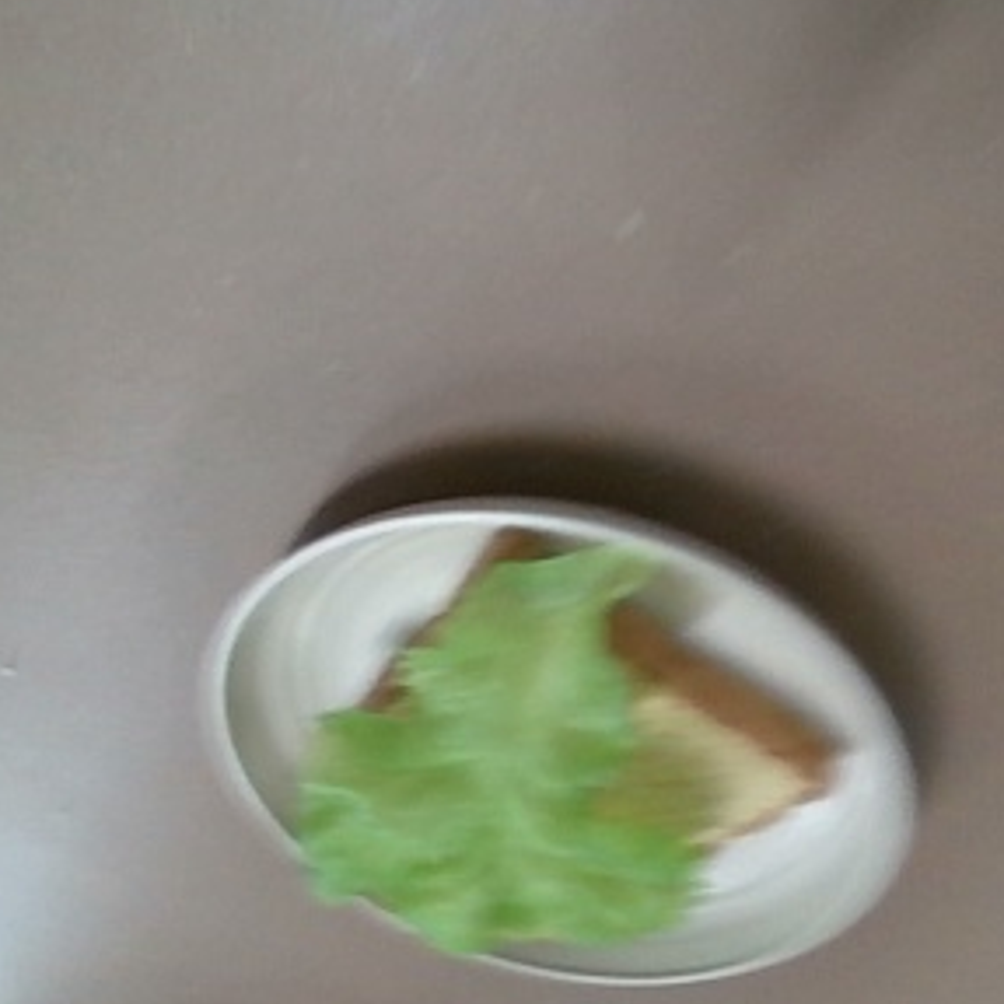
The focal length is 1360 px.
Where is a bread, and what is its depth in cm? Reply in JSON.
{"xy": [760, 757], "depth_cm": 36.3}
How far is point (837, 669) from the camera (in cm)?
32.8
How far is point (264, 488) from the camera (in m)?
0.362
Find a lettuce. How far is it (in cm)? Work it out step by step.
Position in the image: (495, 809)
Edges: (302, 802), (638, 737)
Size in pixels = √((638 - 302)² + (802 - 737)²) = 342 px
Real size ≈ 9.5 cm
Depth = focal length · real size / size in pixels = 1360 · 9.5 / 342 = 37.8 cm
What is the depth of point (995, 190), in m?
0.266
